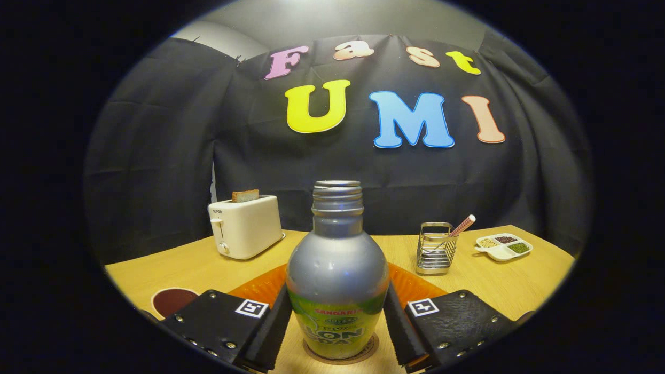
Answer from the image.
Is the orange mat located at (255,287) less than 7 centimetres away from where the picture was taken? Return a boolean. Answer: false
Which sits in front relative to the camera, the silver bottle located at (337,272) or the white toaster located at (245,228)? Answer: the silver bottle
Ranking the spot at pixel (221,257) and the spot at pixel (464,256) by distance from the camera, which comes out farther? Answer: the spot at pixel (221,257)
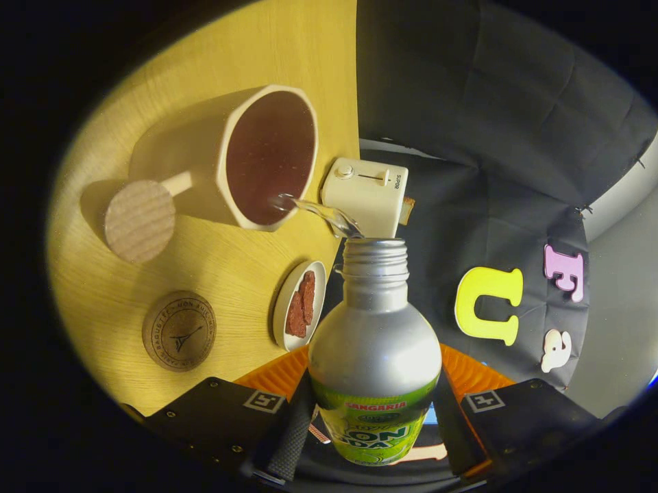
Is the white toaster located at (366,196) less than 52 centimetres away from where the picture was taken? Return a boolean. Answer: true
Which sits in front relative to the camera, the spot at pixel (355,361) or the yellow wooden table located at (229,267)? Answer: the spot at pixel (355,361)
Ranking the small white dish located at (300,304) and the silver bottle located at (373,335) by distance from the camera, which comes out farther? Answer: the small white dish
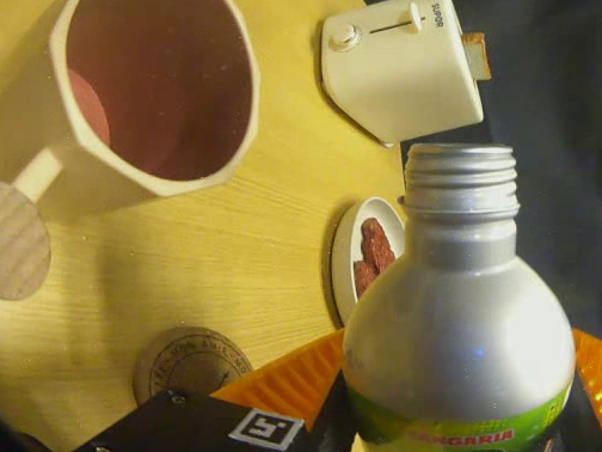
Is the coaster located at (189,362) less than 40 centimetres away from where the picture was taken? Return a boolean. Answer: true
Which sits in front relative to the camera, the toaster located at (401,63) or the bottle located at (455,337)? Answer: the bottle
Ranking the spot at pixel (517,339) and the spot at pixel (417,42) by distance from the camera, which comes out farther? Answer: the spot at pixel (417,42)
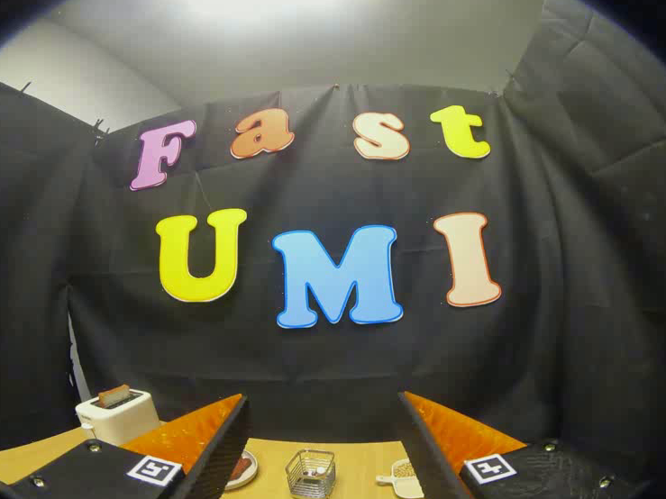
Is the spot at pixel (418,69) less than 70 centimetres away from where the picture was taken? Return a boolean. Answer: false
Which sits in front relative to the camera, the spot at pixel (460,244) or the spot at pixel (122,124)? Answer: the spot at pixel (460,244)
